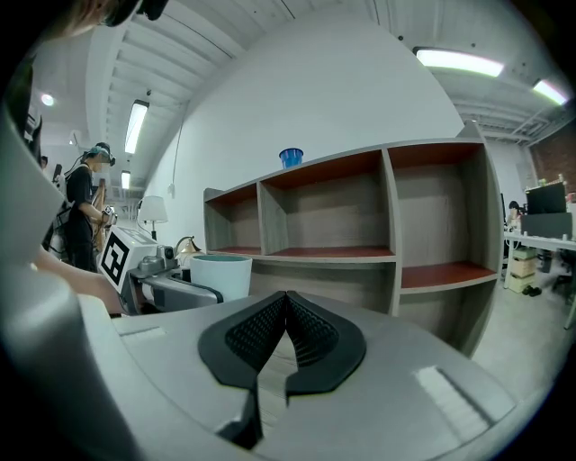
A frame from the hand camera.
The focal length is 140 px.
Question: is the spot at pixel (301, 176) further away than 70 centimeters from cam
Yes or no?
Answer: no

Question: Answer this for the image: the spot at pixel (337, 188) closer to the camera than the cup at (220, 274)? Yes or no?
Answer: no

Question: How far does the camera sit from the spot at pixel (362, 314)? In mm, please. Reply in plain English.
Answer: Seen from the camera, the spot at pixel (362, 314) lies at a depth of 63 millimeters.

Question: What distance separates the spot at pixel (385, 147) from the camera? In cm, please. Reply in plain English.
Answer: The z-distance from the camera to the spot at pixel (385, 147) is 20.9 centimeters.

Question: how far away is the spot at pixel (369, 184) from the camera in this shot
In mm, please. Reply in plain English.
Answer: The distance between the lens and the spot at pixel (369, 184) is 338 millimeters.

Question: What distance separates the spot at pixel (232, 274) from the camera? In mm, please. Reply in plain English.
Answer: The distance between the lens and the spot at pixel (232, 274) is 147 millimeters.

